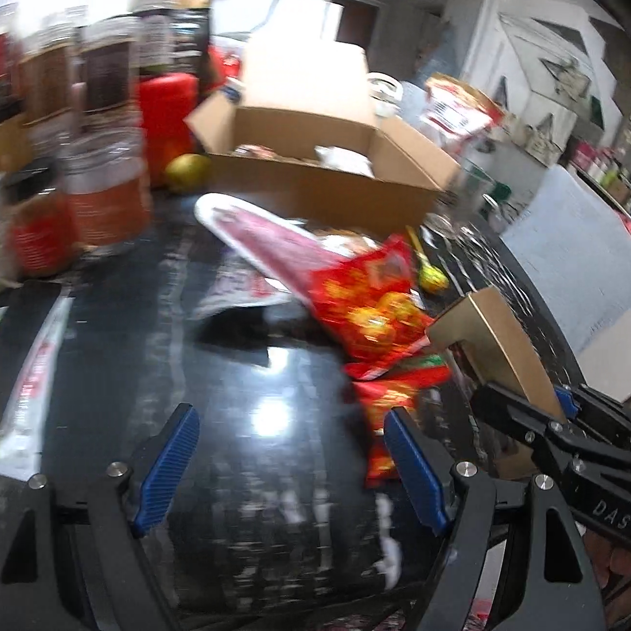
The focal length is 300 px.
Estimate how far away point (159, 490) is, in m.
0.072
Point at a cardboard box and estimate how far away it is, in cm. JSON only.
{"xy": [307, 97], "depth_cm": 37.9}
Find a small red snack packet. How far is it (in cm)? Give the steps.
Location: (361, 299)
Edge pixels: (352, 258), (398, 360)
Span in the image = sqrt((398 - 352)^2 + (360 - 258)^2) = 112 px
Actual span: about 8.1 cm
Depth = focal length * actual span / span in the image = 300 * 8.1 / 112 = 21.7 cm
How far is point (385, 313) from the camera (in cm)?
20.4
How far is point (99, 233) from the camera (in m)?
0.230
